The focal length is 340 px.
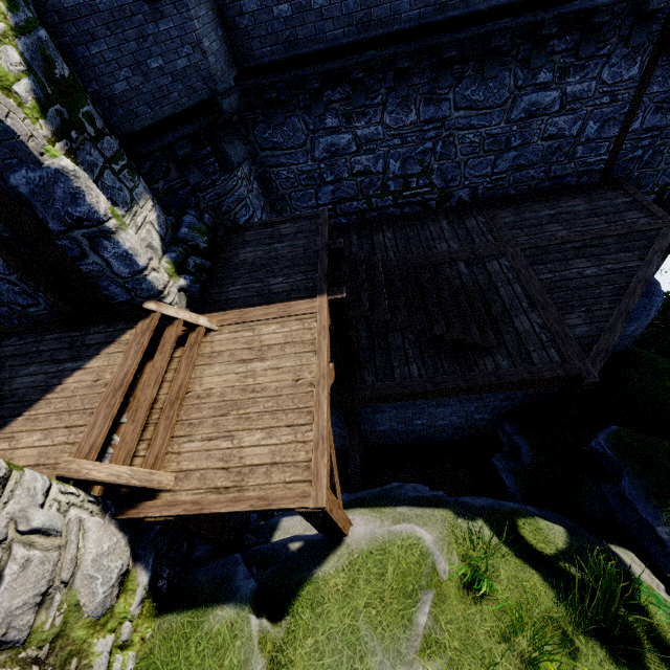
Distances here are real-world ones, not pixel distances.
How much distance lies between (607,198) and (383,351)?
306 inches

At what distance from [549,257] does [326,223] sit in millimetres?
5493

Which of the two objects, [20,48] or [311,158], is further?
[311,158]

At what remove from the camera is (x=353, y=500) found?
6.20 m

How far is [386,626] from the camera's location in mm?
3695

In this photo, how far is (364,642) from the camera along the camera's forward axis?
3.55 metres

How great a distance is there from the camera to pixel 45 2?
13.9ft

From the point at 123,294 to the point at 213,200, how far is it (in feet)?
10.6

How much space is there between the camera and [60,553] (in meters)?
3.10

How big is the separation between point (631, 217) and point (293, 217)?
27.8ft

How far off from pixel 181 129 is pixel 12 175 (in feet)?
9.98

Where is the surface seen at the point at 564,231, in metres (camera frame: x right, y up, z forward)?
(5.86, 2.63, 8.54)

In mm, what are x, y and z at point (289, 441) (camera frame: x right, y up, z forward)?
(-552, -1287, 4059)

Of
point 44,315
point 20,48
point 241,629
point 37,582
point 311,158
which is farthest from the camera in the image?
point 311,158

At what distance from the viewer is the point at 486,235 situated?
9031 mm

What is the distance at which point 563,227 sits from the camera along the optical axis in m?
8.65

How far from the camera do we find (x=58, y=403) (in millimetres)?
4422

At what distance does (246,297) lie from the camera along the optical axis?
5.96 meters

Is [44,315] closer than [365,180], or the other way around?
[44,315]

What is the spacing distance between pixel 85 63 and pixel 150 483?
5783mm

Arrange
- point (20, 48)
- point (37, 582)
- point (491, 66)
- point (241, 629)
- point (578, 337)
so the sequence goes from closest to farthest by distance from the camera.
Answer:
1. point (37, 582)
2. point (241, 629)
3. point (20, 48)
4. point (578, 337)
5. point (491, 66)

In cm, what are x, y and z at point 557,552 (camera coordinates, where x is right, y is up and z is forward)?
(323, -315, 486)
